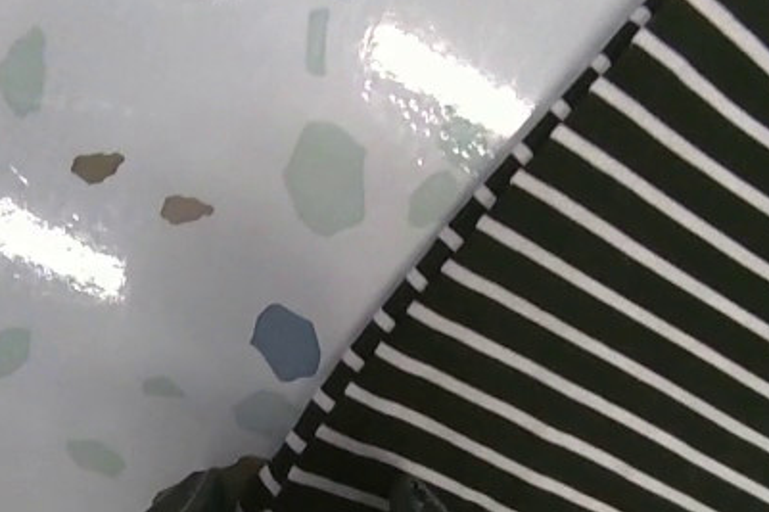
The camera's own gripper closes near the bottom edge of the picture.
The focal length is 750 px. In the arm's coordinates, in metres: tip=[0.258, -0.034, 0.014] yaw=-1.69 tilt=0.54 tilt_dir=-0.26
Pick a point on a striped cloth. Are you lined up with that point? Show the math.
Striped cloth: pixel (664, 353)
Where the gripper would land: (304, 484)
Error right in the picture ≈ 0.071 m
Error up in the picture ≈ 0.027 m
Picture right, in the arm's axes = (cos(yaw), sin(yaw)) = (cos(-1.69), sin(-1.69)) = (-0.119, -0.993)
Picture up, in the arm's axes = (-sin(yaw), cos(yaw)) = (0.993, -0.119)
Move = error right × picture right + error up × picture up = 0.071 × (-0.119, -0.993) + 0.027 × (0.993, -0.119) = (0.018, -0.074) m
Goal = tip + move = (0.258, -0.034) + (0.018, -0.074) = (0.276, -0.108) m
Distance to move = √(0.018² + (-0.074)²) = 0.076 m
Lined up (within 0.02 m)? 0.076 ≥ 0.02, so no
